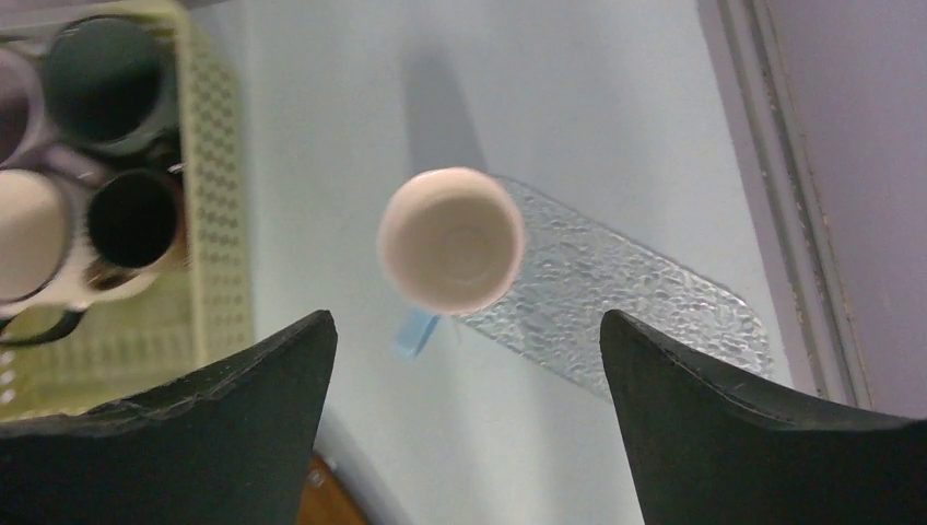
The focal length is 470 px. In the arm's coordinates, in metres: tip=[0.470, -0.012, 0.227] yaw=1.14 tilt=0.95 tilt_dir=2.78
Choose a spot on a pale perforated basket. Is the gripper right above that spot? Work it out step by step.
Pale perforated basket: at (145, 338)
Where the gripper would land: (485, 308)
Error right in the image ≈ -0.288 m
Error up in the image ≈ -0.030 m
Image right, in the arm's axes = (cos(yaw), sin(yaw)) = (cos(1.14), sin(1.14)) = (0.418, 0.909)
Image up, in the arm's axes = (-sin(yaw), cos(yaw)) = (-0.909, 0.418)
Move = error right · image right + error up · image up = -0.288 · (0.418, 0.909) + (-0.030) · (-0.909, 0.418) = (-0.093, -0.274) m
Goal = tip + move = (0.470, -0.012) + (-0.093, -0.274) = (0.377, -0.286) m
Distance to move = √((-0.093)² + (-0.274)²) = 0.289 m
Lined up (within 0.02 m)? 0.289 ≥ 0.02, so no
